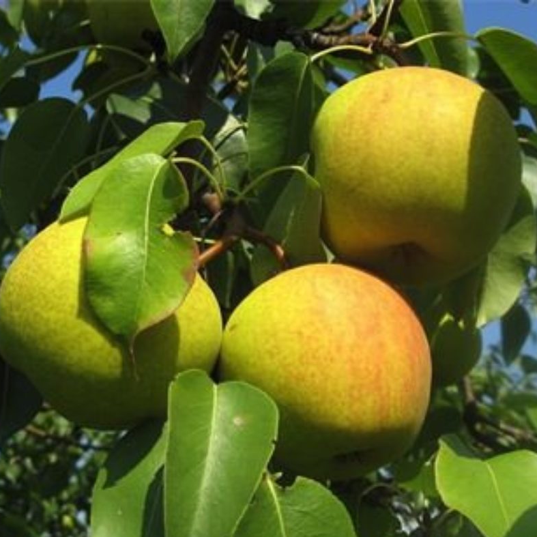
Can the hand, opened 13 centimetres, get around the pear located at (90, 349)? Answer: Yes.
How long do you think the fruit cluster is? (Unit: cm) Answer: 17.5 centimetres, roughly.
